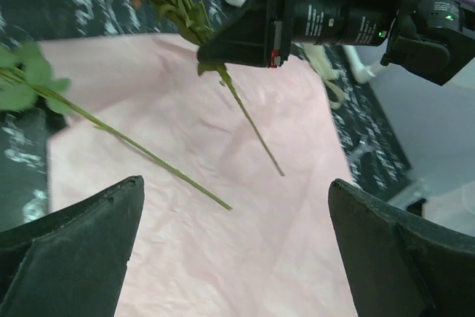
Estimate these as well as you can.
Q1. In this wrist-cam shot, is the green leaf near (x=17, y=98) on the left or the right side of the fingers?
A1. left

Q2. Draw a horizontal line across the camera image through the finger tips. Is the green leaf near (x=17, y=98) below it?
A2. no

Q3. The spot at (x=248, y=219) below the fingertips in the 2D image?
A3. yes

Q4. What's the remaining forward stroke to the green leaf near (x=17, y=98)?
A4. 8.6 inches

